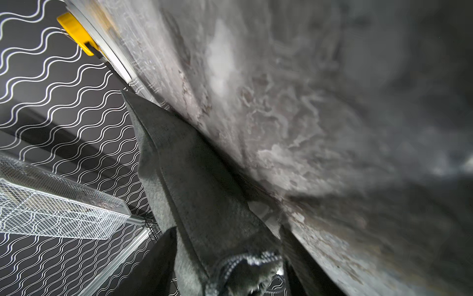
In the wrist camera image, the vertical offset of the grey bag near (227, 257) from the gripper's pointing line is 0.5 centimetres down.
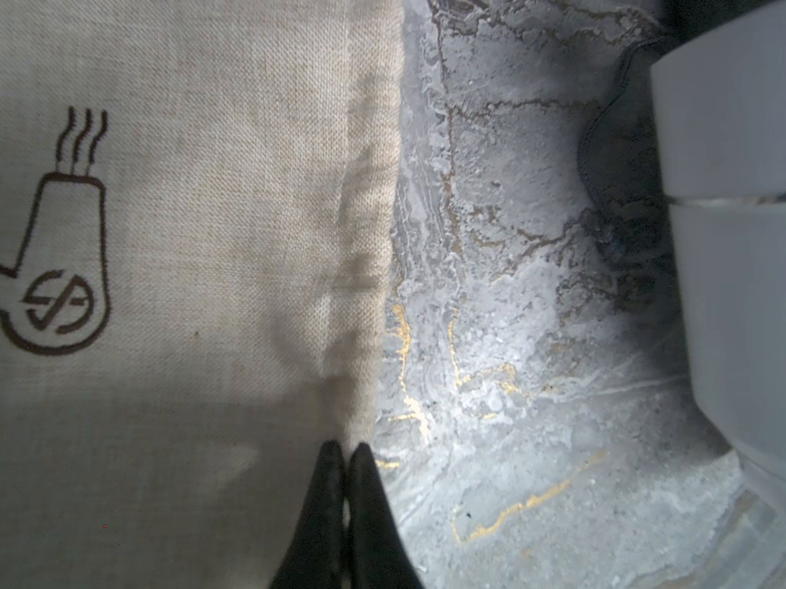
In the wrist camera image, the vertical offset of the beige bag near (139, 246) from the gripper's pointing line is 5.1 centimetres up.
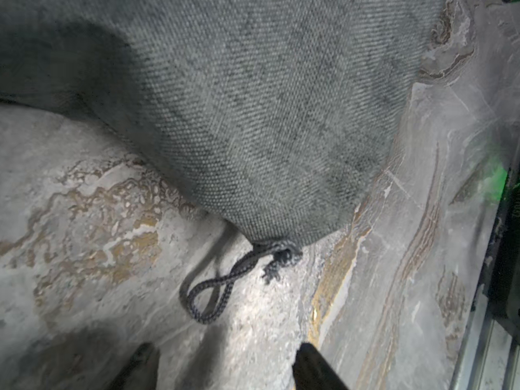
In the wrist camera image, the vertical offset of the dark grey bag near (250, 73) from the gripper's pointing line is 8.4 centimetres up.
